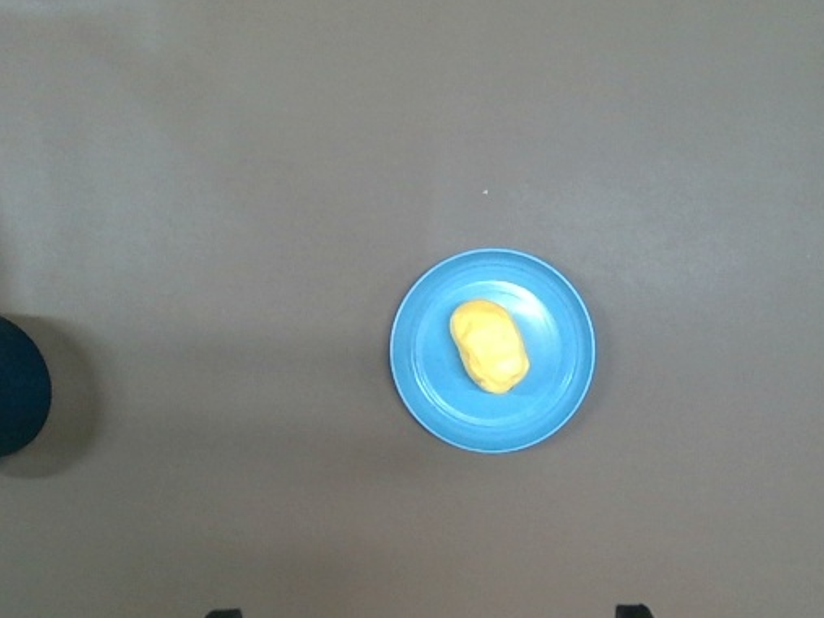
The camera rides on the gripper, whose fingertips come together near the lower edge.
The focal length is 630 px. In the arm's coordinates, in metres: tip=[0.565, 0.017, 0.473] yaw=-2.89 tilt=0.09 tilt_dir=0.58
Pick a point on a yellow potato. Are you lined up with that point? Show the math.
Yellow potato: pixel (488, 337)
Where the gripper would land: (493, 386)
Error right in the image ≈ -0.004 m
Error up in the image ≈ 0.046 m
Image right, in the arm's axes = (cos(yaw), sin(yaw)) = (cos(-2.89), sin(-2.89)) = (-0.969, -0.249)
Image up, in the arm's axes = (-sin(yaw), cos(yaw)) = (0.249, -0.969)
Move = error right × image right + error up × image up = -0.004 × (-0.969, -0.249) + 0.046 × (0.249, -0.969) = (0.015, -0.044) m
New position = tip + move = (0.565, 0.017) + (0.015, -0.044) = (0.580, -0.027) m
Distance to move = √(0.015² + (-0.044)²) = 0.046 m
Lined up (within 0.02 m)? 0.046 ≥ 0.02, so no
